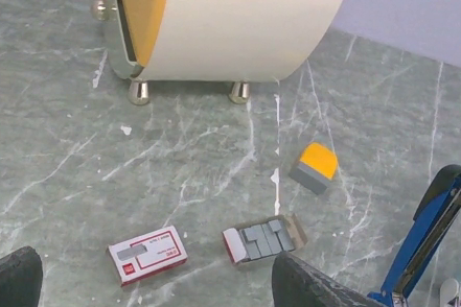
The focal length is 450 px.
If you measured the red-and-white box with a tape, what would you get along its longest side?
approx. 6.8 centimeters
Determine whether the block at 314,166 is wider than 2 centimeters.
yes
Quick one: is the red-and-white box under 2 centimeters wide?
no
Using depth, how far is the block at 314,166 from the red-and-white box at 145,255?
approx. 22.6 centimeters
